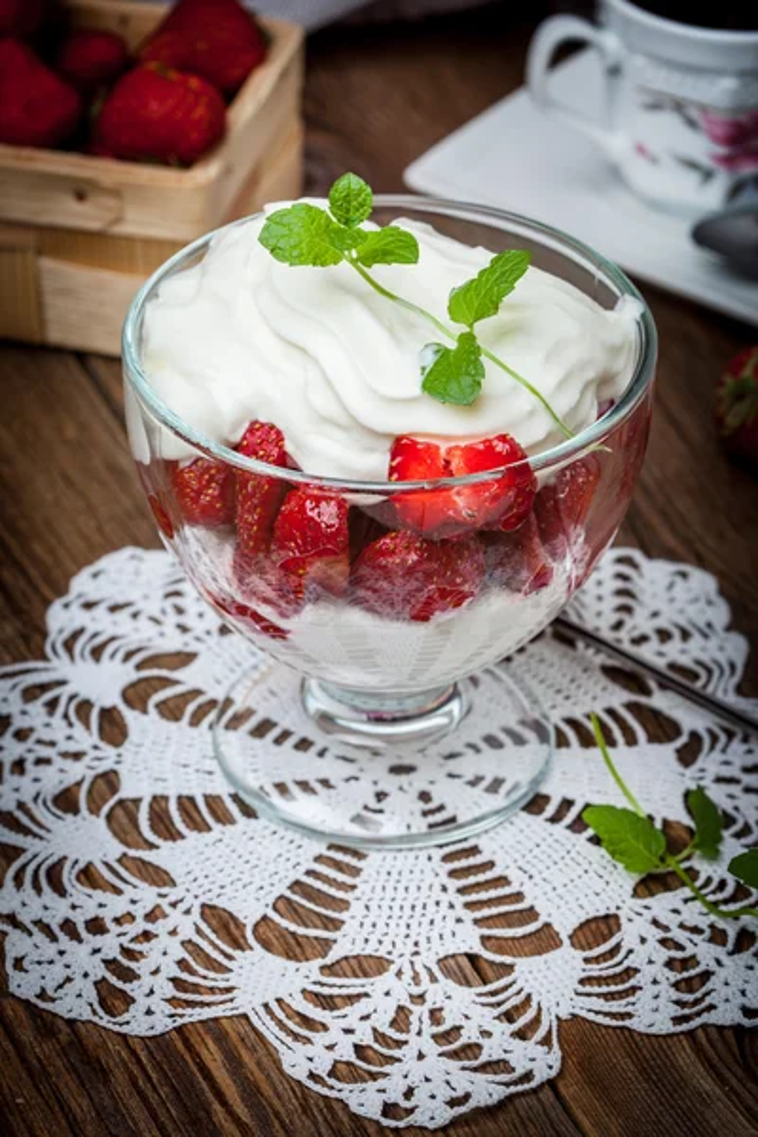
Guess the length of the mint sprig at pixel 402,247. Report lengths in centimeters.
7.3 cm.
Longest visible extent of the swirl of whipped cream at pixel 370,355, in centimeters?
10.0 cm.
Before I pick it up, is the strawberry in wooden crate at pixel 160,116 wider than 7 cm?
No.
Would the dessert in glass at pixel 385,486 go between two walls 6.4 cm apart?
No.
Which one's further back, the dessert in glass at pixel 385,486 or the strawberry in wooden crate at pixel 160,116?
The strawberry in wooden crate.
